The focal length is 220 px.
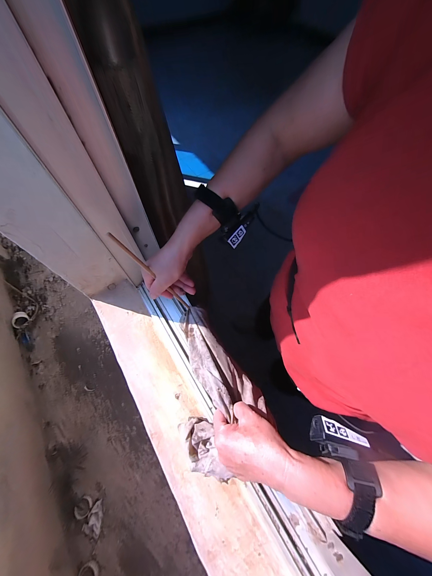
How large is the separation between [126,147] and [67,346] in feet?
4.89

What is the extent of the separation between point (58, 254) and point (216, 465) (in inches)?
17.32

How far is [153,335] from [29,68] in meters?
0.42

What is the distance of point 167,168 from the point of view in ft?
1.50

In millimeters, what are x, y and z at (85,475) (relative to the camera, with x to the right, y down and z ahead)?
(-678, 977, 1122)

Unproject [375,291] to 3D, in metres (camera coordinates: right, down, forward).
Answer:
(0.117, 0.003, 0.158)

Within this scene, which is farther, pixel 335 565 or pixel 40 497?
pixel 40 497

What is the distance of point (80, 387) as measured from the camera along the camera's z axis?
52.42 inches

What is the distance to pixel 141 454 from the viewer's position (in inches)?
45.82

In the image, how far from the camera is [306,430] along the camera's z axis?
3.415ft

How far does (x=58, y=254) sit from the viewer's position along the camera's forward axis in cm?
38.9

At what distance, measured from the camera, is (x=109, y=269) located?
49.7 centimetres

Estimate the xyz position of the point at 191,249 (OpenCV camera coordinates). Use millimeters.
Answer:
(-42, -64, 359)

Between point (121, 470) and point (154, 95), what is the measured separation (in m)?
1.57

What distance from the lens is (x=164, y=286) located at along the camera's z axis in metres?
0.38

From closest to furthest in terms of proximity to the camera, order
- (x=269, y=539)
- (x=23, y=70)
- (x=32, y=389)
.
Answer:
(x=23, y=70), (x=269, y=539), (x=32, y=389)

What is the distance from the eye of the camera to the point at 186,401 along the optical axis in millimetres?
421

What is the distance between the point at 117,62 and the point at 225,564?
730 millimetres

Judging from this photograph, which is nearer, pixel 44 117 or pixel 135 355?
pixel 44 117

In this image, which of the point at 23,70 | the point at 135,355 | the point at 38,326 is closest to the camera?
the point at 23,70

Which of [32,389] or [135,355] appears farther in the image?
[32,389]

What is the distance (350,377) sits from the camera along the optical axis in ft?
0.58

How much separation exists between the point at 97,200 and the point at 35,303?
1.76 meters
